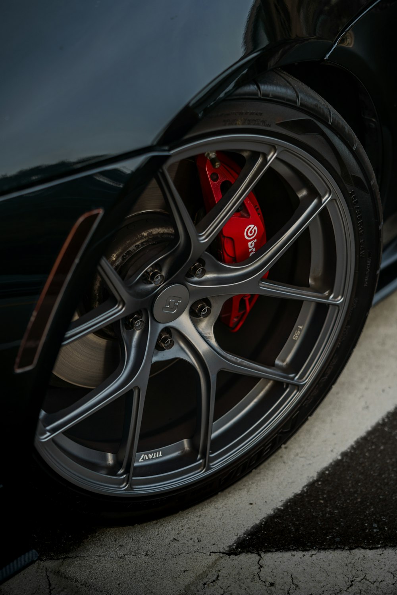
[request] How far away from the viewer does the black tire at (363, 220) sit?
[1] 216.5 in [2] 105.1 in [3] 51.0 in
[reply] [3] 51.0 in
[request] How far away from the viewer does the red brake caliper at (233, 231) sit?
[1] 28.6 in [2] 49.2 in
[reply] [2] 49.2 in
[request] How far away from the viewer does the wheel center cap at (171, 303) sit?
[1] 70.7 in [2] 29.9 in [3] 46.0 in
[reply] [3] 46.0 in
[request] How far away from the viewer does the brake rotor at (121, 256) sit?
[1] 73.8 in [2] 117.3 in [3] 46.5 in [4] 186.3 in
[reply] [3] 46.5 in
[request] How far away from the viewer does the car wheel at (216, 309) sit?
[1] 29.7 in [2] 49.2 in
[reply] [2] 49.2 in
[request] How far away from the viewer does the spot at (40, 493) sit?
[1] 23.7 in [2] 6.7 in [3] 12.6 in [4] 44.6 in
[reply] [4] 44.6 in
